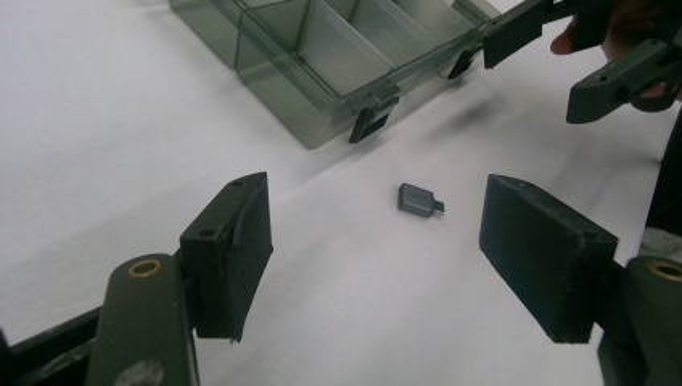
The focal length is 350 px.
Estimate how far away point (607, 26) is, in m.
0.211
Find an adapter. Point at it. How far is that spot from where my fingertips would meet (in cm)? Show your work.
Where the fingertips would meet: at (372, 199), depth: about 11.2 cm
Adapter: at (419, 200), depth: about 18.8 cm
Ahead = object depth - fingertip depth = 18.8 - 11.2 = 7.6 cm
Right of the fingertips: about 3.2 cm
Down from the fingertips: about 0.2 cm
Straight-line distance = sqrt(ahead^2 + right^2 + down^2) = sqrt(7.6^2 + 3.2^2 + 0.2^2) = 8.2 cm
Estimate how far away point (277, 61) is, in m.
0.161
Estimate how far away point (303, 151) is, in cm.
18.6
